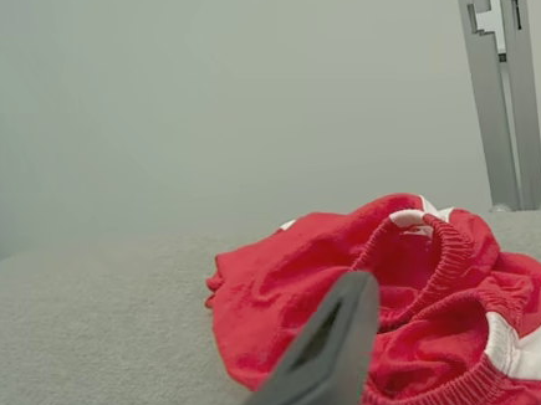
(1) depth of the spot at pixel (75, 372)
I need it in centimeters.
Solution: 44.3 centimeters.
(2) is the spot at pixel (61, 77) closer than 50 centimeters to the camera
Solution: No.
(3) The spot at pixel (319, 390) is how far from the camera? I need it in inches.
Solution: 3.3 inches.
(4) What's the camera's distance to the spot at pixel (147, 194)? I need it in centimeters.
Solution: 112.2 centimeters.
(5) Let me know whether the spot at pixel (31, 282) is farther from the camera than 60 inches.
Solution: No.
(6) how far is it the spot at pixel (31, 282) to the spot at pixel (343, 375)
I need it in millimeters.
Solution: 591 millimeters.
